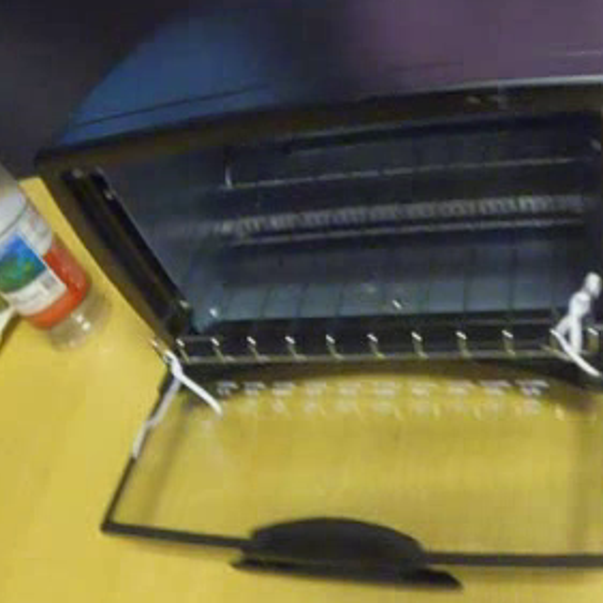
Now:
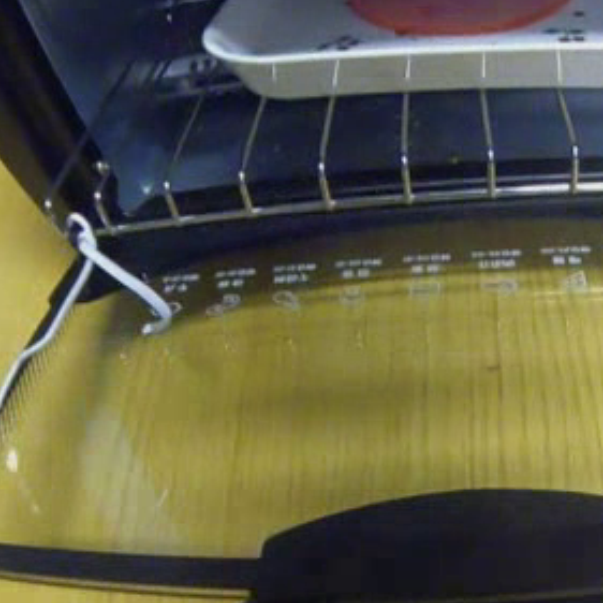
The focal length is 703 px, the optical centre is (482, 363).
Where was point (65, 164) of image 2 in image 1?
[166, 311]
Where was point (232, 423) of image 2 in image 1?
[252, 455]
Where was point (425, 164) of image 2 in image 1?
[363, 315]
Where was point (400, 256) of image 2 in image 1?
[359, 363]
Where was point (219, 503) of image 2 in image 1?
[238, 497]
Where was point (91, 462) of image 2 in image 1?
[172, 470]
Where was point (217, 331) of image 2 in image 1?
[251, 401]
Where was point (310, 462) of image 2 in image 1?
[288, 479]
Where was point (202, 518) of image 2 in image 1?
[228, 504]
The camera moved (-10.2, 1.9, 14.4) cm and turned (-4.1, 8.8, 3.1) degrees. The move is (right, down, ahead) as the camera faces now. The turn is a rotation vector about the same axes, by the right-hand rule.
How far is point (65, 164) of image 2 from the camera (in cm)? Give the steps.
In image 1: (166, 311)
Lens distortion: too large to triangulate
Depth ≈ 17.6 cm
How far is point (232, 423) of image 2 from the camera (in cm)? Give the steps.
In image 1: (252, 455)
Lens distortion: too large to triangulate
Depth ≈ 20.2 cm
